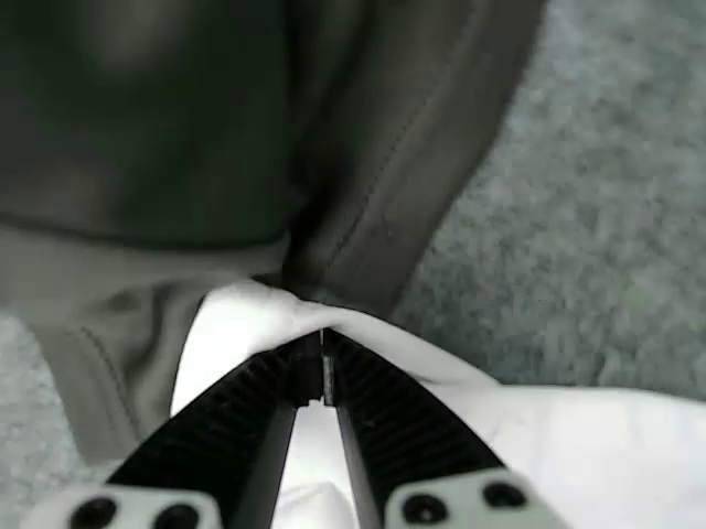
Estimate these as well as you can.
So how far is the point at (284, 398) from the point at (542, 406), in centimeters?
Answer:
7.4 centimeters
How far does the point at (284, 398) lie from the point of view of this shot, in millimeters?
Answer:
107 millimeters
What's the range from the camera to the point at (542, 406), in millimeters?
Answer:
137 millimeters
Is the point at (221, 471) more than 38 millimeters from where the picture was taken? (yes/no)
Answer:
yes
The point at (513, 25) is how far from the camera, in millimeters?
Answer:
112 millimeters
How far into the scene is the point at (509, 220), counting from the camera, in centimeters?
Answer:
12.6 centimeters
